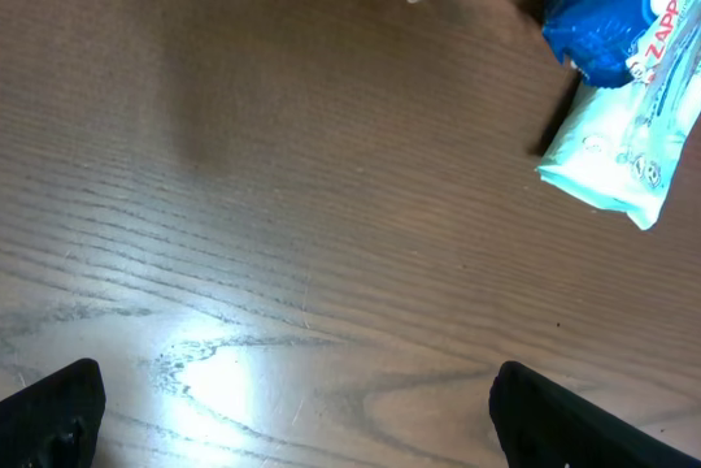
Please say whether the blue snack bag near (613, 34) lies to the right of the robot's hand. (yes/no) yes
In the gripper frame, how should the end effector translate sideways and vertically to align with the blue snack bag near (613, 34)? right: 13.9 centimetres, up: 7.1 centimetres
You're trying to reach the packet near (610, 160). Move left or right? right
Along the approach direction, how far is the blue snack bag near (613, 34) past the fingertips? 13.1 centimetres
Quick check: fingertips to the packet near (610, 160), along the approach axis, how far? 13.8 centimetres
